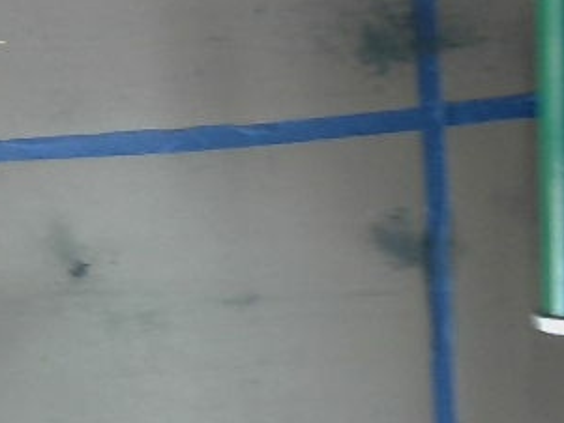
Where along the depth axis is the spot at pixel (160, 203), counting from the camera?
Around 0.391 metres

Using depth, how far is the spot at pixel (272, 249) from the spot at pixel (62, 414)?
Around 0.129 metres

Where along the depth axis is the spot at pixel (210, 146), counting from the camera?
Around 0.387 metres

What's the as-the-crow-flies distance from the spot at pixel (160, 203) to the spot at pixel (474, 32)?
Around 0.157 metres

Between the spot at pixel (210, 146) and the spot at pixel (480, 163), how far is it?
Around 0.120 metres

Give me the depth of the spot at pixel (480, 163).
Around 0.392 metres

